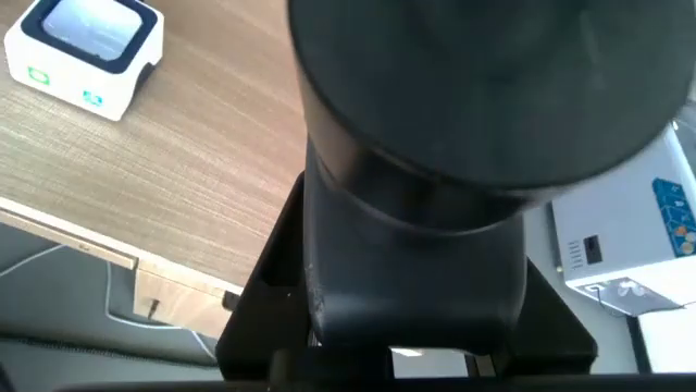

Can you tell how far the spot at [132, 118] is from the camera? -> 15.2in.
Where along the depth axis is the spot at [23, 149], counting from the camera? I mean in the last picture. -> 12.8in.
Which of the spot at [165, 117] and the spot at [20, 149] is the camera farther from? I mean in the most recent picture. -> The spot at [165, 117].
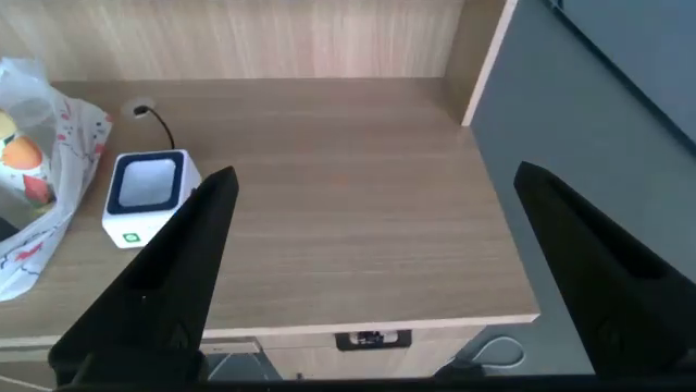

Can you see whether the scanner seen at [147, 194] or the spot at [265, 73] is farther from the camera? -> The spot at [265, 73].
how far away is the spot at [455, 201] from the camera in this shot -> 21.2in.
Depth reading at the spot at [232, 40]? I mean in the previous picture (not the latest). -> 19.6in.
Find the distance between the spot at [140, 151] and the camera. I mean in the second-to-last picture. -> 14.9in.
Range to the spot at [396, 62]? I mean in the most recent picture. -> 26.2in.
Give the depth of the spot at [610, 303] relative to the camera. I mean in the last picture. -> 3.1in.
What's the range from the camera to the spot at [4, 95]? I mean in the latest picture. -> 20.1in.
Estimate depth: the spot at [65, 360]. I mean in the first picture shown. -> 32.1in.
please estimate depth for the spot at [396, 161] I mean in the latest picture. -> 22.8in.
